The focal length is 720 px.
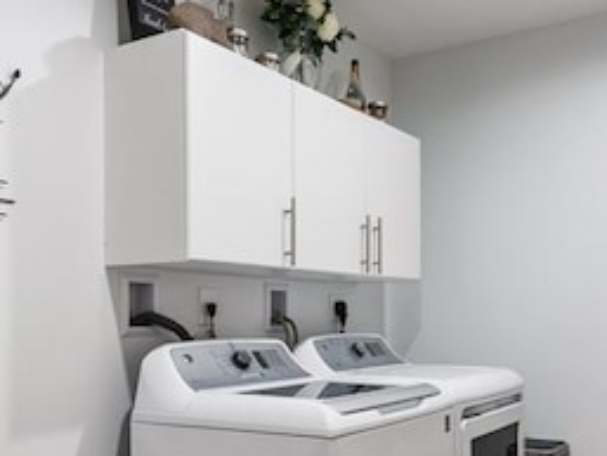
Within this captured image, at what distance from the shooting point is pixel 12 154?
1.91 metres

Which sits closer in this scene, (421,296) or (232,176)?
(232,176)

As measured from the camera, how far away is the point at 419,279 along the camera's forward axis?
322cm

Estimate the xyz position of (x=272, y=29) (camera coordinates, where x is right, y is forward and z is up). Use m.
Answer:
(-0.10, 2.77, 0.71)

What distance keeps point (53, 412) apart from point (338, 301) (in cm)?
141

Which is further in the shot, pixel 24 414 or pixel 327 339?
pixel 327 339

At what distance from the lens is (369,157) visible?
269 cm

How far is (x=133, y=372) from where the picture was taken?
2129mm

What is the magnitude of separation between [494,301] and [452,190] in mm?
557

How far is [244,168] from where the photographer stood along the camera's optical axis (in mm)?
2083

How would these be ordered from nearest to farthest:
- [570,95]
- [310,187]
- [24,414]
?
[24,414] → [310,187] → [570,95]

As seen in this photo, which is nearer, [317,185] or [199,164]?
[199,164]

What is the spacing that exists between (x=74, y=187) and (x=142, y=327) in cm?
44

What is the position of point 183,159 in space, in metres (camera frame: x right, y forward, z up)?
(-0.30, 1.92, 0.16)

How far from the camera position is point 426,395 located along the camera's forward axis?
1.98 metres

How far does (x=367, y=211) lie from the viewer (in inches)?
105

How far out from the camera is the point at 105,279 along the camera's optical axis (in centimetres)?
208

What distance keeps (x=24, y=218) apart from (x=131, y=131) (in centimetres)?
36

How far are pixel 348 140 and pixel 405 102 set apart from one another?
1.08 meters

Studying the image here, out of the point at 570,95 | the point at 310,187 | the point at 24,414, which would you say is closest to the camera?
the point at 24,414

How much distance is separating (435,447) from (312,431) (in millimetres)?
541

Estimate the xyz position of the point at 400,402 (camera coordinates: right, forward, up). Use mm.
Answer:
(261, 1854, -467)

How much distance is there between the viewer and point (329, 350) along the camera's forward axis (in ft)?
8.66
